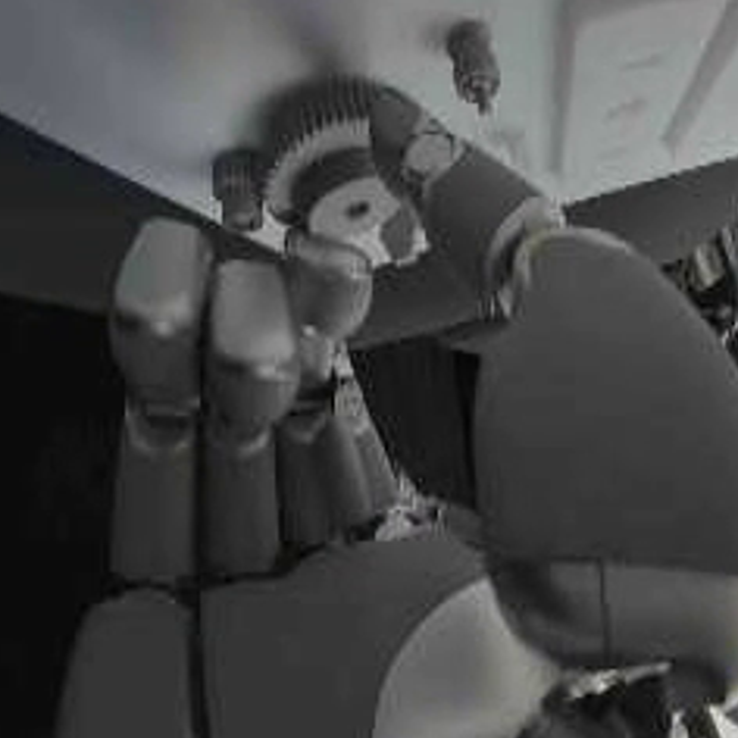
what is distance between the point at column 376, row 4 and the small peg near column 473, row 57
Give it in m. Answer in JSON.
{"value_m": 0.028}
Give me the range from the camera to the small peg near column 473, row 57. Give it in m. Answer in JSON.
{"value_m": 0.097}
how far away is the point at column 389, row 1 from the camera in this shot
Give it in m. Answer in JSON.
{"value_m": 0.089}
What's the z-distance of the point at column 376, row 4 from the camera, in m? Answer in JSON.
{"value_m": 0.090}
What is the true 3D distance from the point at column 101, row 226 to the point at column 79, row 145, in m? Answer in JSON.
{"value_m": 0.073}
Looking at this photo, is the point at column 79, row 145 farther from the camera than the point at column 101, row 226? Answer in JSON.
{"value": false}
